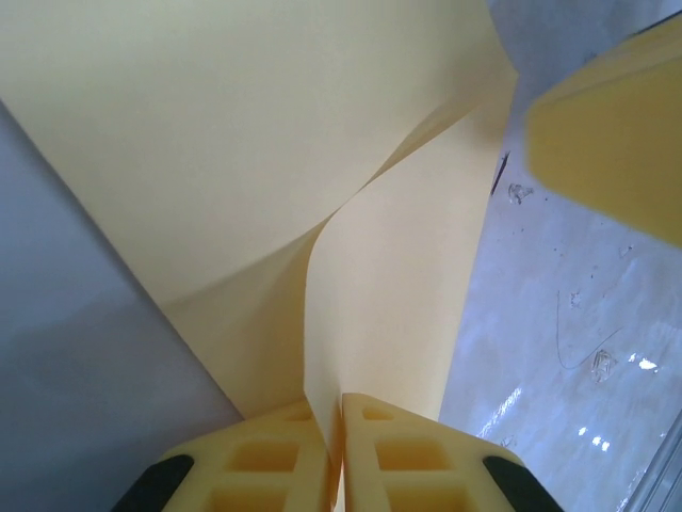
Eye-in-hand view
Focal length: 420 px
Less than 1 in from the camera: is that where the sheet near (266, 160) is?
No
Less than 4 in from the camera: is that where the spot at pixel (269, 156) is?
Yes
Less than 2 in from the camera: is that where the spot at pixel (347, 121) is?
No
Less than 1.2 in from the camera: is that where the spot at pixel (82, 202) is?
No
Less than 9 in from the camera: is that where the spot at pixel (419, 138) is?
Yes
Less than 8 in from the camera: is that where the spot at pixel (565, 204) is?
Yes
